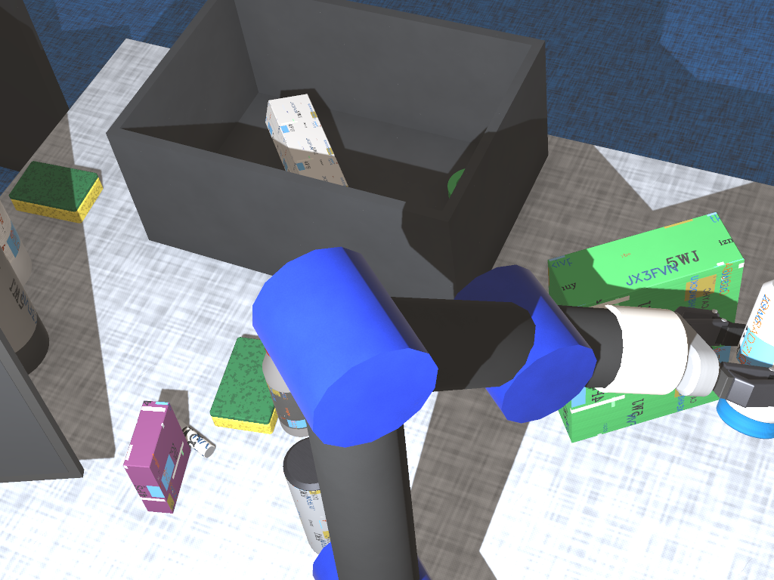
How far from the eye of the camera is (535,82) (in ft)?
4.39

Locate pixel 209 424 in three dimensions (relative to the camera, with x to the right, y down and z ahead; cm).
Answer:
(-17.7, 13.4, 129.2)

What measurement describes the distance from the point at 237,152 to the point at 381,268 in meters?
0.31

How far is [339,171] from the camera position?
55.71 inches

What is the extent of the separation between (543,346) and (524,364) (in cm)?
1.9

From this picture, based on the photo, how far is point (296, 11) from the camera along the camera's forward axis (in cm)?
144.0

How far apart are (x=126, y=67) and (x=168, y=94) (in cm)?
27.6

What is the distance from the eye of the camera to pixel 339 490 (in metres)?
0.82

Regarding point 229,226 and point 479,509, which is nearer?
point 479,509

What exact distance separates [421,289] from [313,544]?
0.28m

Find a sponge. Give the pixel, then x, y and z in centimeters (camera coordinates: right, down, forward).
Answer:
(245, 391), at (-14.0, 10.1, 128.1)

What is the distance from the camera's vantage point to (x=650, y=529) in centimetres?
116.6

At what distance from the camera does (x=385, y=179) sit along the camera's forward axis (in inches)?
57.72

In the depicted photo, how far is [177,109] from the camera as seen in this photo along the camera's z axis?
4.651 ft

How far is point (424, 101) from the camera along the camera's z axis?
4.809 ft

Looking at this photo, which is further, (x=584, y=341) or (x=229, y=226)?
(x=229, y=226)

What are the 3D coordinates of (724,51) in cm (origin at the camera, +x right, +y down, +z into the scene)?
(71.5, -50.5, 274.2)

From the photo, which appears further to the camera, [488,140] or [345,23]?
[345,23]
